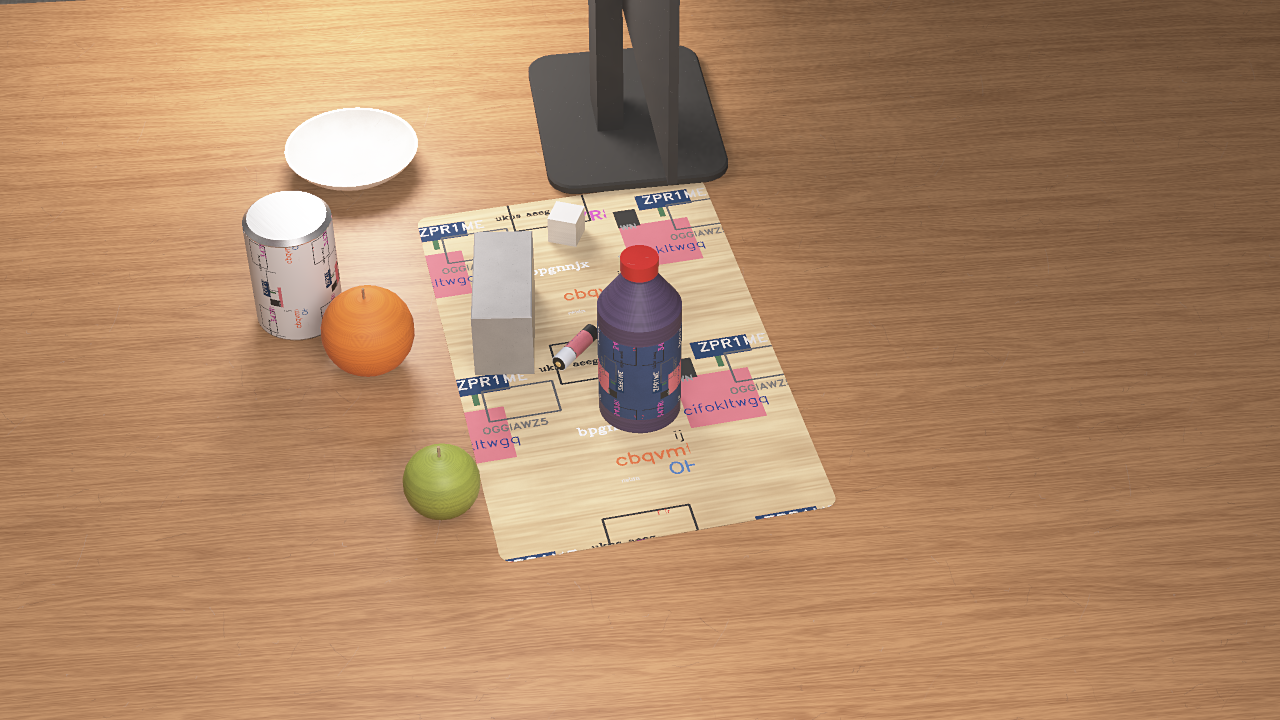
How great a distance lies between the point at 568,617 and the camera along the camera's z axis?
1.546 meters

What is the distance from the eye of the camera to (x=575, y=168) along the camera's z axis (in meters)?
1.937

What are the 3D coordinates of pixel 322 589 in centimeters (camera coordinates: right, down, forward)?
(-23.9, 17.3, 156.7)

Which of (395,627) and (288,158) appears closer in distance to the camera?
(395,627)

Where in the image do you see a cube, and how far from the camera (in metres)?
[566,223], 1.851 metres

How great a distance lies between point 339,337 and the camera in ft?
5.568

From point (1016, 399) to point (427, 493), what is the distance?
19.54 inches

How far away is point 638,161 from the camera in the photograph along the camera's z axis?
1.945m

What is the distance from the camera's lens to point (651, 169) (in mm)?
1936

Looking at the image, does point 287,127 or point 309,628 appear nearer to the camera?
point 309,628

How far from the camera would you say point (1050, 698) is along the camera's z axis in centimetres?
148.9

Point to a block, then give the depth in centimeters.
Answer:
[503, 303], 171.1 centimeters

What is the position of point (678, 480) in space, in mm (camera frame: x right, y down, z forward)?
(31, 95, 1650)

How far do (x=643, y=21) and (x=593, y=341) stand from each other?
27.4 centimetres

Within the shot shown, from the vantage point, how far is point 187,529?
1613 mm

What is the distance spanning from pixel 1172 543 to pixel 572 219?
0.596 m

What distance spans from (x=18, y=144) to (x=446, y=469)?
26.10 inches

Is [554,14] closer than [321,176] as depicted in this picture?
No

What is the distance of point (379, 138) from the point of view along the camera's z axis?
197.7 centimetres
